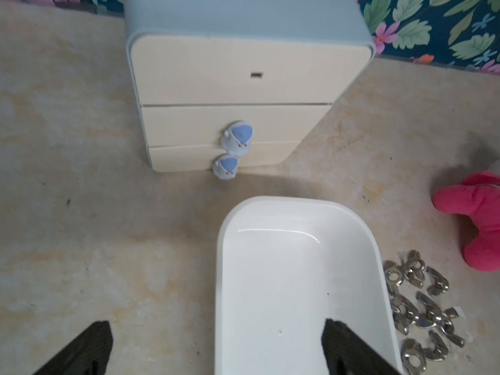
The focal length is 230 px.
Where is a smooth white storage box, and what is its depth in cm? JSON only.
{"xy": [260, 62], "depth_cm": 15.4}
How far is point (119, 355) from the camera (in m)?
0.212
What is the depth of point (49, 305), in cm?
21.4
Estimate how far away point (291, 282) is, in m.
0.261
